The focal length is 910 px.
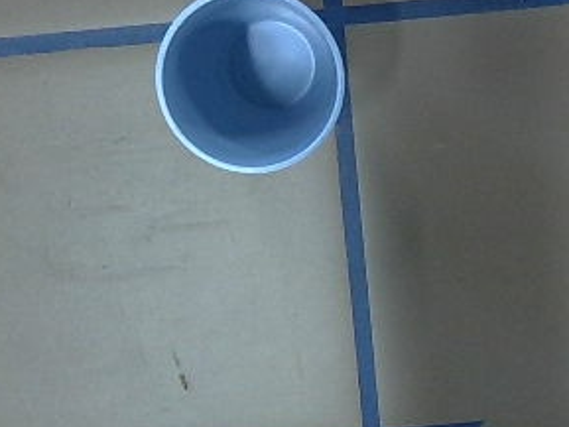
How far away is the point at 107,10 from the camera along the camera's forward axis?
1.583 feet

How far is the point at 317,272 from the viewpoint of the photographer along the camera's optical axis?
507 mm

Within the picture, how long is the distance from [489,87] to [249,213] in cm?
14.7

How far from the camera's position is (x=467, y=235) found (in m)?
0.497

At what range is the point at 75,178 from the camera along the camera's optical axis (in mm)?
504

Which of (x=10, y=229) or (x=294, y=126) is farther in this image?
(x=10, y=229)

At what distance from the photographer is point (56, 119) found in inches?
19.57

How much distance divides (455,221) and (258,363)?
136mm

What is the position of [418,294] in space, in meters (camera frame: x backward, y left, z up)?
(-0.506, -0.075, -0.045)

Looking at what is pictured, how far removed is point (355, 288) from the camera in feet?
1.666

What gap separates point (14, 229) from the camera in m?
0.512

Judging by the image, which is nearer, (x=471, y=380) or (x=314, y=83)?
(x=314, y=83)

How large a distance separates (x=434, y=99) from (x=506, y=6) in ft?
0.203

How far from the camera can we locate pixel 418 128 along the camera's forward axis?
1.593ft

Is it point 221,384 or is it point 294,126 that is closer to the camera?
point 294,126

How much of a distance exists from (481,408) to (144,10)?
288mm

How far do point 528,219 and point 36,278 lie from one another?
0.273 m

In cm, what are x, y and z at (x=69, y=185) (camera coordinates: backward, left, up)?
(-50.5, 11.5, 1.5)

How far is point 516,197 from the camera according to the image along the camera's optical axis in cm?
49.0

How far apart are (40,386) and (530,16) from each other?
339mm

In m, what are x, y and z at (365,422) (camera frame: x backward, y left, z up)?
(-0.524, -0.046, -0.119)
